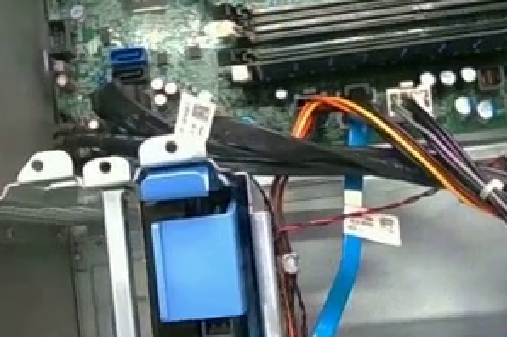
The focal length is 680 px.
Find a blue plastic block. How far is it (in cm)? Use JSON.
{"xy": [196, 251], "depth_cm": 17.5}
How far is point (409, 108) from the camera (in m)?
0.28
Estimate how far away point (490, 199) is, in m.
0.25
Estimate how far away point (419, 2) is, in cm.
30.2
